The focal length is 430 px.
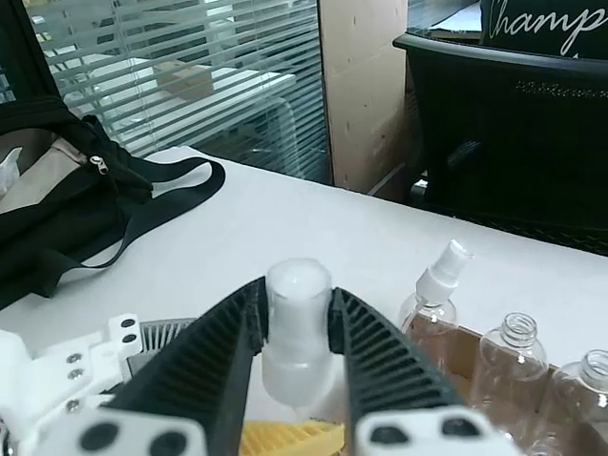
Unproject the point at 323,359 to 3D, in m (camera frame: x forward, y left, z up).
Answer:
(0.135, -0.006, -0.041)

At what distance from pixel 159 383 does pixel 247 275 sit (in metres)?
0.433

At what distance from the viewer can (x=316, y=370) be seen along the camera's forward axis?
0.136 metres

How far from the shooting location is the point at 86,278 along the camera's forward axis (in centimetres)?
54.1

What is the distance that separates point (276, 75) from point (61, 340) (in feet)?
3.160

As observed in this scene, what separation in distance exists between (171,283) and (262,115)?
32.18 inches

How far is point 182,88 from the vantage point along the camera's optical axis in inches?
39.35

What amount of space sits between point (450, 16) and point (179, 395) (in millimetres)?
2314

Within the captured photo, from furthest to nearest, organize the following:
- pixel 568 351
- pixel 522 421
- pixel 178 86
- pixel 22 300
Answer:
1. pixel 178 86
2. pixel 22 300
3. pixel 568 351
4. pixel 522 421

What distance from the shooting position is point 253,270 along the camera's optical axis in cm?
52.8

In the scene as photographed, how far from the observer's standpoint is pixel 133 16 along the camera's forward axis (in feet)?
2.794

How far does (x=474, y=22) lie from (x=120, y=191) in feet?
5.904

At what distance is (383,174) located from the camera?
184.5cm

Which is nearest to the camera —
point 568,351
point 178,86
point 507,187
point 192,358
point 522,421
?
point 192,358

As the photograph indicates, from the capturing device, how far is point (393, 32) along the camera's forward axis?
1579 mm

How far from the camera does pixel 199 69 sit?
102.3 cm

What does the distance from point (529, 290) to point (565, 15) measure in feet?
1.960

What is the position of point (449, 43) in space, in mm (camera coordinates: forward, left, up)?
(574, -194, 247)

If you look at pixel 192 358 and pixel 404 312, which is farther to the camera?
pixel 404 312

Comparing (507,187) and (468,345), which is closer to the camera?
(468,345)

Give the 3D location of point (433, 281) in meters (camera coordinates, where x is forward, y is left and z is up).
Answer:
(0.288, -0.087, -0.036)

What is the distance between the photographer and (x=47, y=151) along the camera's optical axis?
56.8 cm
